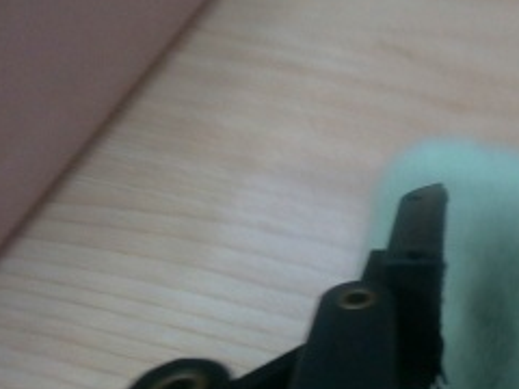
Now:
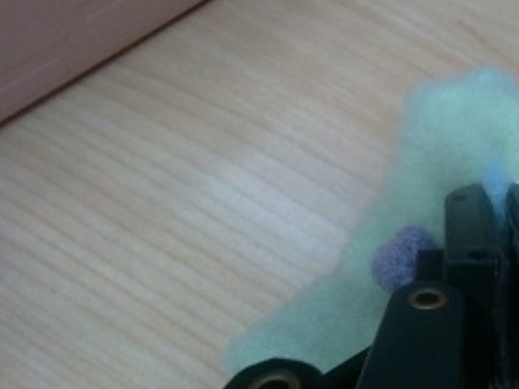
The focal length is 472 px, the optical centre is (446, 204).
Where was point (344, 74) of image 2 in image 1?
[281, 137]
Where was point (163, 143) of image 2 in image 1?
[124, 271]
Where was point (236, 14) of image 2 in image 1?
[157, 110]
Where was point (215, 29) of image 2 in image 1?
[141, 133]
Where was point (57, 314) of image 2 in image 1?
out of view
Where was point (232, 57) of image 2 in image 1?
[166, 157]
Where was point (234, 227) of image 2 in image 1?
[218, 335]
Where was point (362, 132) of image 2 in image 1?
[315, 193]
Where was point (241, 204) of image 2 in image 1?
[217, 308]
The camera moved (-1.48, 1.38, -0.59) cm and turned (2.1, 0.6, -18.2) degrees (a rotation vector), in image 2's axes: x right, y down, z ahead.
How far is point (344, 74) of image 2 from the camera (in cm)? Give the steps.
Match in image 1: (281, 137)
Lens distortion: small
With the camera's turn undone = (281, 137) rotated by (-2.1, -0.6, 18.2) degrees = (303, 105)
Shift in x = 303 - 344 = -41 px
Pixels from centre = 303 - 446 = -143 px
Depth = (focal length × move right - pixels from centre × move ahead) / shift = (472 × (-1.48) - (-143) × (-0.59)) / (-41) = (-698.56 - 84.37) / (-41) = -782.93 / (-41) = 19.1 cm
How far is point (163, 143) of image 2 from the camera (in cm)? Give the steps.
Match in image 1: (124, 271)
Lens distortion: small
With the camera's turn undone = (124, 271) rotated by (-2.1, -0.6, 18.2) degrees = (109, 183)
Shift in x = 109 - 163 = -54 px
Pixels from centre = 109 - 446 = -337 px
Depth = (focal length × move right - pixels from centre × move ahead) / shift = (472 × (-1.48) - (-337) × (-0.59)) / (-54) = (-698.56 - 198.83) / (-54) = -897.39 / (-54) = 16.6 cm
